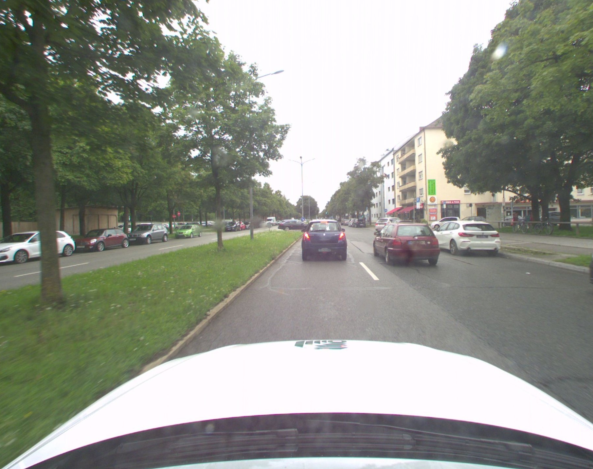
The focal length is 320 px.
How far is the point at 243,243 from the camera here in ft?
57.8

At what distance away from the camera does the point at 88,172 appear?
21.2 m

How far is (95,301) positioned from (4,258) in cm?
1391

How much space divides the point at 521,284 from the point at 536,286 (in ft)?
0.97

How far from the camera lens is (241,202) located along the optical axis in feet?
205

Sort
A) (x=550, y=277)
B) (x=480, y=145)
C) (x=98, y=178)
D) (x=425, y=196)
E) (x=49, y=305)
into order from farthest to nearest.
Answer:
(x=425, y=196) → (x=98, y=178) → (x=480, y=145) → (x=550, y=277) → (x=49, y=305)

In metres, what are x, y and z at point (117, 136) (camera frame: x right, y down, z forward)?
(-3.16, -1.72, 5.77)

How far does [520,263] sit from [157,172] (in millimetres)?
27404

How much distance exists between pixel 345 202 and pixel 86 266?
70056 mm

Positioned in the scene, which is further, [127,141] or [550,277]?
[550,277]

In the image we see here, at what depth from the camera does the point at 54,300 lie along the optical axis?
16.7 ft

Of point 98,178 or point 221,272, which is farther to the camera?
point 98,178

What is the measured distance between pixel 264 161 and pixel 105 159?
7186mm

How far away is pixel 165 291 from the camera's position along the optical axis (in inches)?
230

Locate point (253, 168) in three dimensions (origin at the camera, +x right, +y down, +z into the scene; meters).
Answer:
(-1.54, -2.39, 11.71)

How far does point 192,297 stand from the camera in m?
5.30

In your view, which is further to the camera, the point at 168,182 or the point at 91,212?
the point at 91,212

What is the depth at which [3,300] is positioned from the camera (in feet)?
19.8

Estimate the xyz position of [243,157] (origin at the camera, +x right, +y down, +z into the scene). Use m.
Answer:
(-1.88, -2.77, 11.50)

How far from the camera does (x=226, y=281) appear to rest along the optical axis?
6940 mm

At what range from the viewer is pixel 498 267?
943 cm

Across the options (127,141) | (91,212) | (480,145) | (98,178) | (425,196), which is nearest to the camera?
(127,141)

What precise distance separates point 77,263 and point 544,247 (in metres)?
20.2
